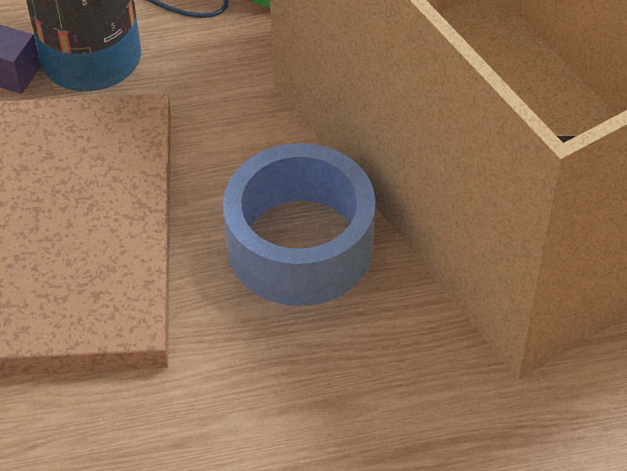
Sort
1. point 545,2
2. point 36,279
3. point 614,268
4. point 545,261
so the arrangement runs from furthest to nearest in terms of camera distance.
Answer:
1. point 545,2
2. point 36,279
3. point 614,268
4. point 545,261

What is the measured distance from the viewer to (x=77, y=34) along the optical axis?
105.2 centimetres

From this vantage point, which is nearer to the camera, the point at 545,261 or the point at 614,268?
the point at 545,261

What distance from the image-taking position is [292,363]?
0.958 metres

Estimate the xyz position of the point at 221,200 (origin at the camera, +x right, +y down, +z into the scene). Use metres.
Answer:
(-0.064, -0.024, 1.038)

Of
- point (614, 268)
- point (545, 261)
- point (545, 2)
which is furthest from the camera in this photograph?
point (545, 2)

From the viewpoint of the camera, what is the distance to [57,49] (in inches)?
42.08

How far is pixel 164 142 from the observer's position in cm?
104.1

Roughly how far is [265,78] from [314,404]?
0.280 metres

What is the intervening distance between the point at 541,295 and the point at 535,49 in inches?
11.67

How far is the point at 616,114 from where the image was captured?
1.077 m

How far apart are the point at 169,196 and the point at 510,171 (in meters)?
0.295

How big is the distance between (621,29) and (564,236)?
0.242m

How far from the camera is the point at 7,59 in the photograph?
107.2 centimetres

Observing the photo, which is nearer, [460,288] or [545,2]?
[460,288]

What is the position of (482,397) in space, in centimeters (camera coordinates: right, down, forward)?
(10.7, 10.2, 94.1)

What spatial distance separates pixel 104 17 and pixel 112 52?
37mm

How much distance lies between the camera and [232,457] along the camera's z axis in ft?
3.012

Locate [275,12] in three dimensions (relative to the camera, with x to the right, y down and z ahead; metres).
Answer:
(-0.026, -0.155, 1.033)

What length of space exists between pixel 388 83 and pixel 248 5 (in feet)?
0.866

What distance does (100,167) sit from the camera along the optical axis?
3.373 ft

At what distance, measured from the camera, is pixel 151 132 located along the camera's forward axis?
1047 millimetres
